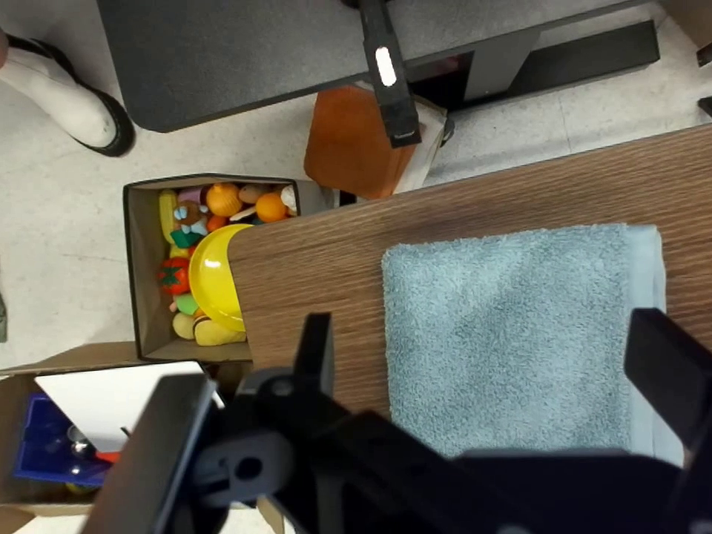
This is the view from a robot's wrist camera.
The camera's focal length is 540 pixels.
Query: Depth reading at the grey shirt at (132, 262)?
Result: This image doesn't seem to have a grey shirt in it.
